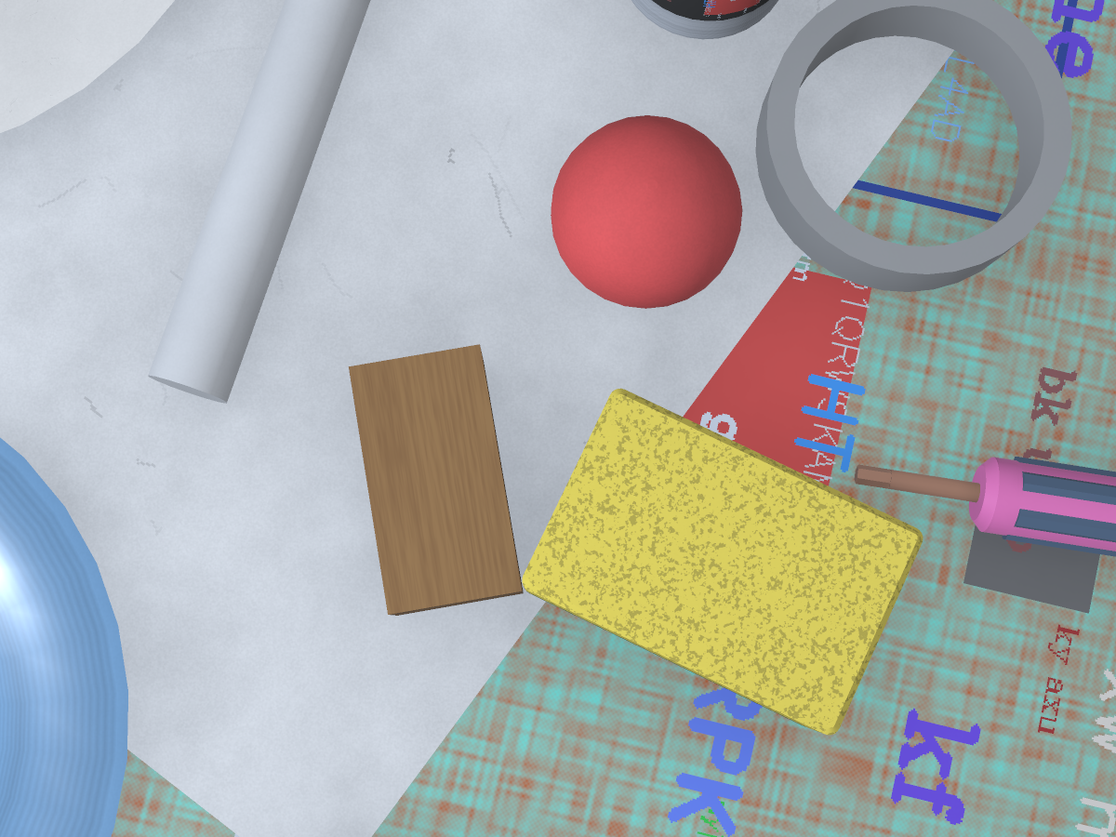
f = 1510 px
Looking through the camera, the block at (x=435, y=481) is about 437 mm away.
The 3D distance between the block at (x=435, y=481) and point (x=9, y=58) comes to 192 mm.
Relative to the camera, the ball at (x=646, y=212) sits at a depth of 421 mm.
